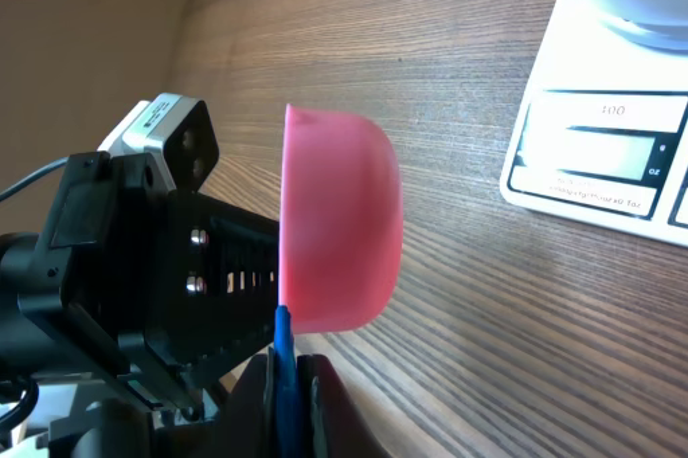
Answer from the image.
Question: What's the left-right separation from the fingertips to the scale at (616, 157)?
[A] left by 6 in
[B] right by 6 in
Answer: [B] right by 6 in

Question: State the distance between the gripper fingertips and the pink scoop.
[A] 13 in
[B] 3 in
[C] 2 in
[D] 7 in
Answer: [C] 2 in

Question: how far till the fingertips are even with the scale
[A] 11 in
[B] 5 in
Answer: [B] 5 in

Question: In the hand cam, gripper up or down to aim squarely at the scale?
[A] down
[B] up
Answer: [B] up

